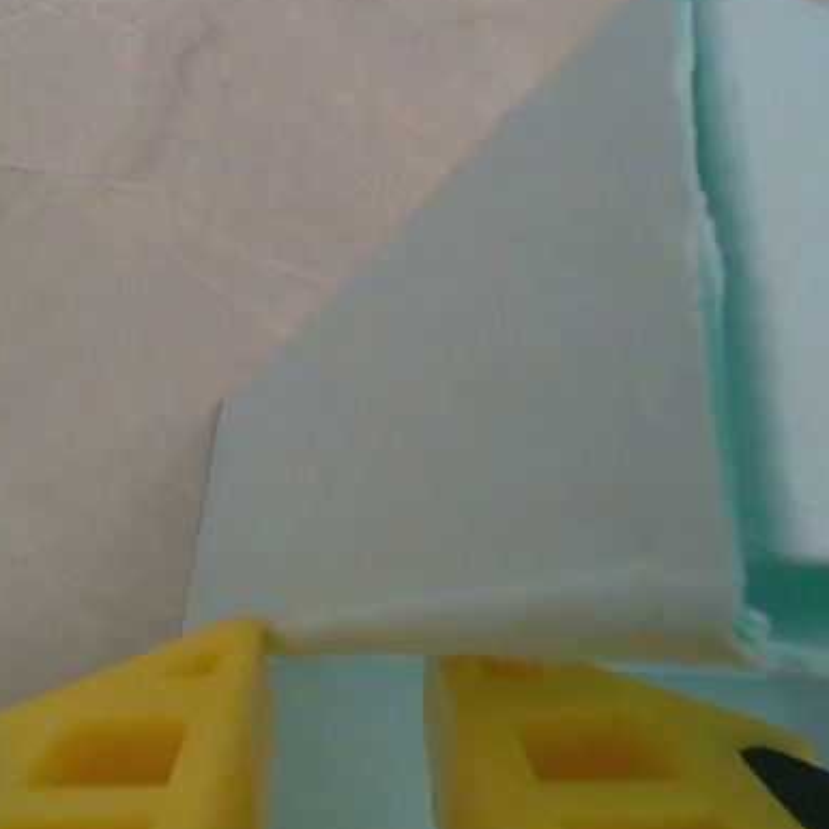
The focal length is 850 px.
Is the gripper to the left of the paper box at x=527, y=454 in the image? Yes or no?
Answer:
yes
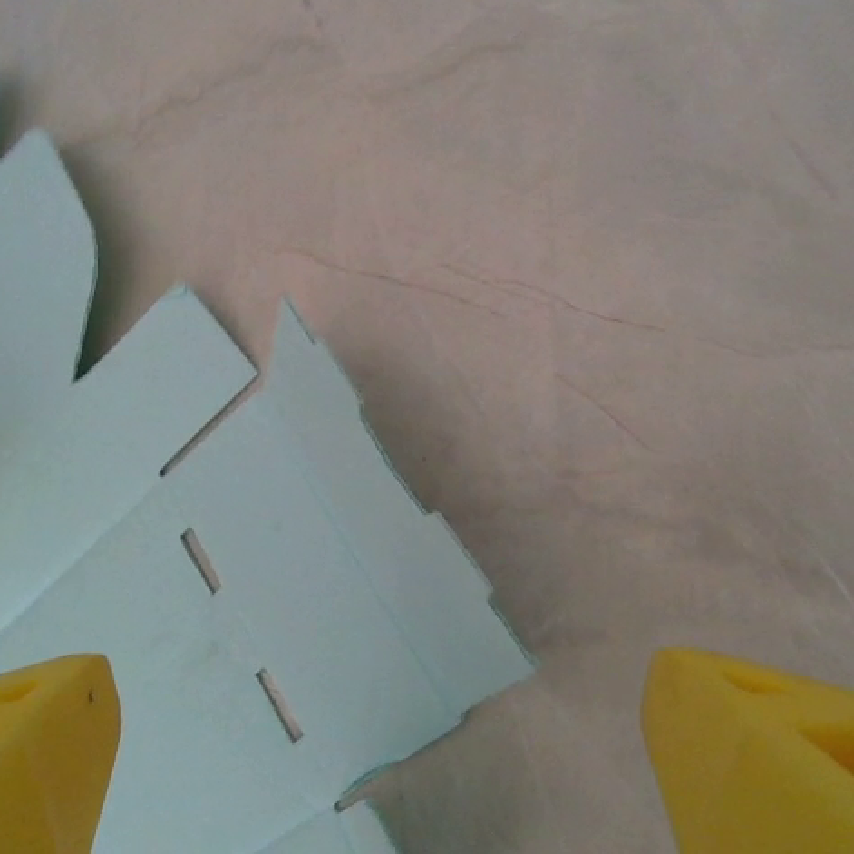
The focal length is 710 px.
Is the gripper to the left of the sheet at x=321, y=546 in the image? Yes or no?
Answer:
no
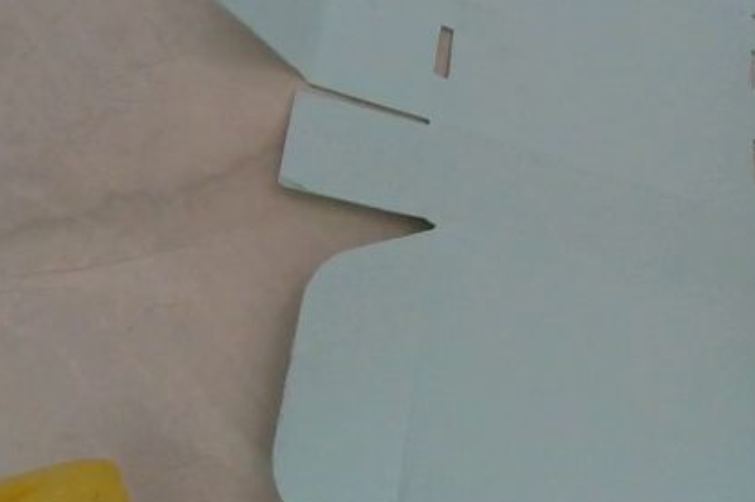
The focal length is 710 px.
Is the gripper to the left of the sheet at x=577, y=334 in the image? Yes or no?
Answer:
yes
